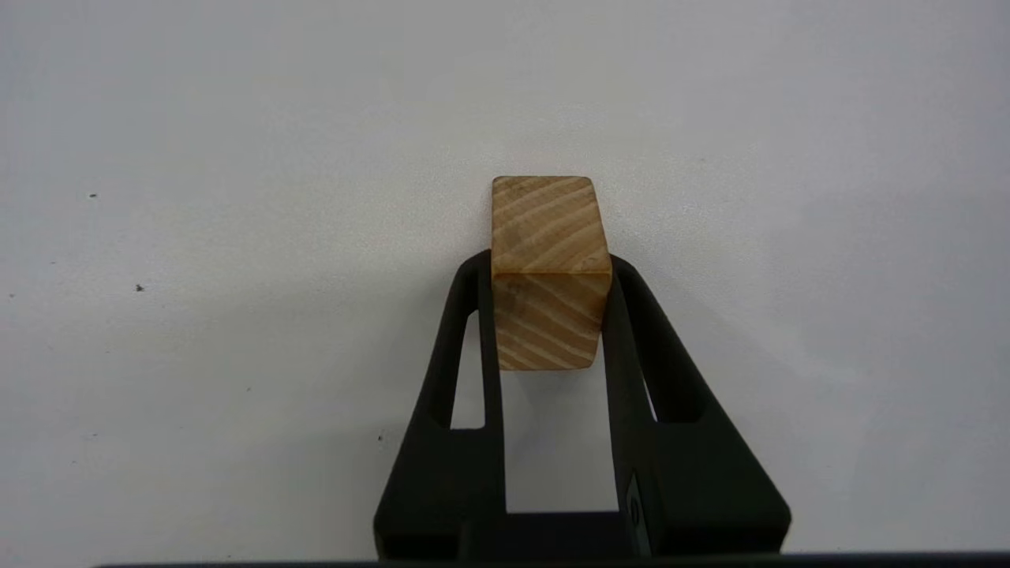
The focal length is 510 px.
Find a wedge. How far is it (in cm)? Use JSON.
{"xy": [548, 273], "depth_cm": 10.1}
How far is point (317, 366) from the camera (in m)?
0.127
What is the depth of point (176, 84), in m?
0.124
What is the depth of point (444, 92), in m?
0.127
